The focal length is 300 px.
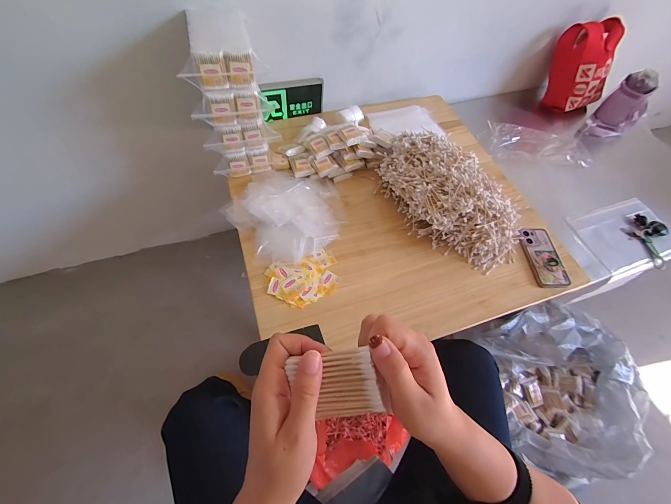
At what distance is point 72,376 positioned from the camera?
99.6cm

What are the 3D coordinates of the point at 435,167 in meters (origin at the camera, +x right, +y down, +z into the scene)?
(0.233, -0.198, 0.700)

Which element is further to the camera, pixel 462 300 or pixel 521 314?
pixel 521 314

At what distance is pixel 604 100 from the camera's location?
1187 millimetres

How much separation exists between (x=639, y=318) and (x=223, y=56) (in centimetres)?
177.9

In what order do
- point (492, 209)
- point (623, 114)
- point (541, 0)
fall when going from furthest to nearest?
point (623, 114), point (541, 0), point (492, 209)

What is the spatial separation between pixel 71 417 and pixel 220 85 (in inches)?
44.28

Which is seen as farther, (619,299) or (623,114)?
(619,299)

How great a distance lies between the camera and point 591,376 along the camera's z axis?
1018 mm

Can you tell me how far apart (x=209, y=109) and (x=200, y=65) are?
0.085 m

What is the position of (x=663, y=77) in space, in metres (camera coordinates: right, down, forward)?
(1.990, -1.055, 1.821)

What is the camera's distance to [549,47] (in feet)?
3.622

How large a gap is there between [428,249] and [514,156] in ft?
1.875

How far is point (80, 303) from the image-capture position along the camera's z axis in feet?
3.554

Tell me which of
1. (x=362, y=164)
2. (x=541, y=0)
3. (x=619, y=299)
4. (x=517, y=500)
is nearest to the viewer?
(x=517, y=500)

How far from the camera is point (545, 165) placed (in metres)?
1.023

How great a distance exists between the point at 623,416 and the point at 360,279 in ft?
3.046

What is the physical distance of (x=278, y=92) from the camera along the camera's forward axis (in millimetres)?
884

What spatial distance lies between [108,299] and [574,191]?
5.587 ft

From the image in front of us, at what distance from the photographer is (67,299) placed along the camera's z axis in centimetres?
107.1

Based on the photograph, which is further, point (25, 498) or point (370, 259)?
point (25, 498)

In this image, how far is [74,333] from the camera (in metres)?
1.026

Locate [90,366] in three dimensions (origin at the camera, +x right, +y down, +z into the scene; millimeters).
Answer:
(-845, 393, 1036)
